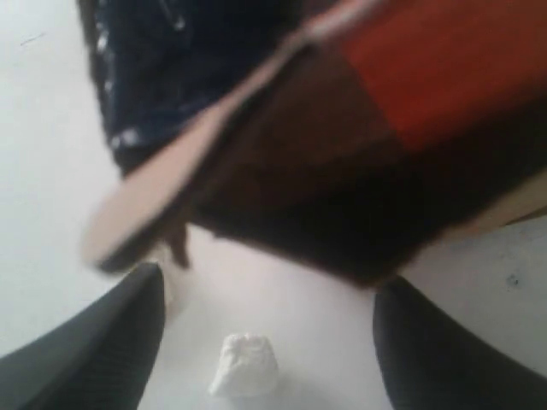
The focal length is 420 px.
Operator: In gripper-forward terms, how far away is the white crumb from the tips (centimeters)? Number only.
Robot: 1.4
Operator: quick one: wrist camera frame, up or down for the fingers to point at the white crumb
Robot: down
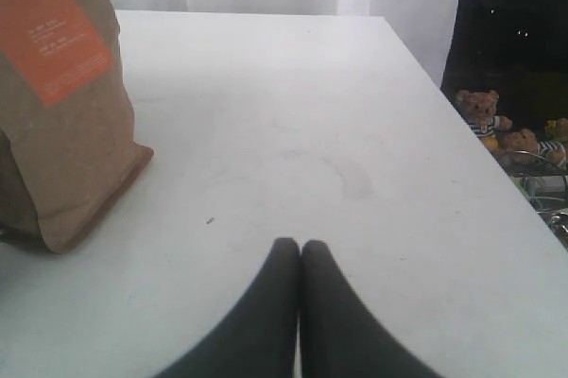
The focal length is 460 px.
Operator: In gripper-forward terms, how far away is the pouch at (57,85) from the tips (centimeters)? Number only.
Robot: 18.2
